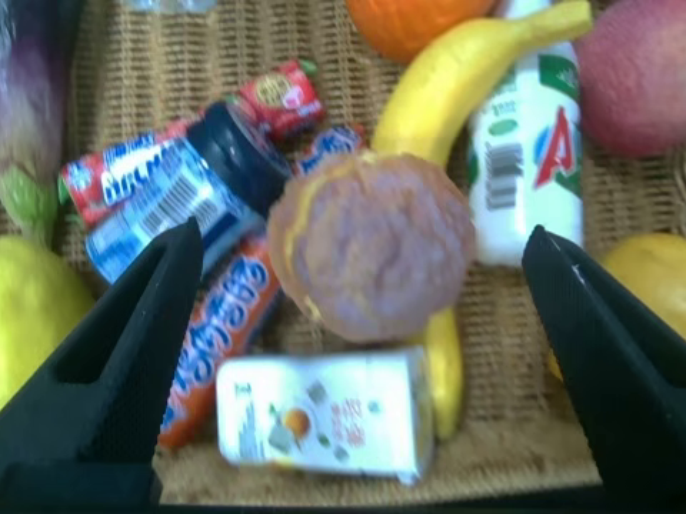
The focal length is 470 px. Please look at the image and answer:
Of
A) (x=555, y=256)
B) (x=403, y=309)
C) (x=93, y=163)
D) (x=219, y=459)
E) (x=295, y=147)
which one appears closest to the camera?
(x=555, y=256)

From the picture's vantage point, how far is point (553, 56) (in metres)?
0.206

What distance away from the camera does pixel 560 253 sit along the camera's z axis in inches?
4.39

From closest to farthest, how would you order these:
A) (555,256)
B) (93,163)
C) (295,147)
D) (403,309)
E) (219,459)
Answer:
1. (555,256)
2. (403,309)
3. (219,459)
4. (93,163)
5. (295,147)

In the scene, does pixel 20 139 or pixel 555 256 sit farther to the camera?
pixel 20 139

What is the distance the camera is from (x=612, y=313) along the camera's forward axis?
0.095 meters

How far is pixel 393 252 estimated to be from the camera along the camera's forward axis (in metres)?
0.147

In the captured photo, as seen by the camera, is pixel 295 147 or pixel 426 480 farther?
pixel 295 147

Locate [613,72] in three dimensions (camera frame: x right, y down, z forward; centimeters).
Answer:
(12.0, -8.2, 20.9)

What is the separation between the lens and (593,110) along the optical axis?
0.720 ft

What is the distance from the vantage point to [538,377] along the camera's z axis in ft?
0.775

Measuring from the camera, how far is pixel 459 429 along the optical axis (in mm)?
219

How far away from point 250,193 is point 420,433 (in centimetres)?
11.2

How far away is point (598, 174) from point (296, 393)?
0.199 meters

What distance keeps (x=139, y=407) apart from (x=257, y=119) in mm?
166

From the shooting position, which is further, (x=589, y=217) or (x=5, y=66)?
(x=589, y=217)

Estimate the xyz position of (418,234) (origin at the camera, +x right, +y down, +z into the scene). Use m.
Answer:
(0.024, -0.007, 0.149)

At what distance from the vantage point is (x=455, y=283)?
0.158 meters

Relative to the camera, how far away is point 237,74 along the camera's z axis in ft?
0.813

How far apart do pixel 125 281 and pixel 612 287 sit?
0.103 metres

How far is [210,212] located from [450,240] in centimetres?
9.4

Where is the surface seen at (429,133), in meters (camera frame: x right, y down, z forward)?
(0.038, -0.055, 0.207)

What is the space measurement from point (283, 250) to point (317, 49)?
141 mm
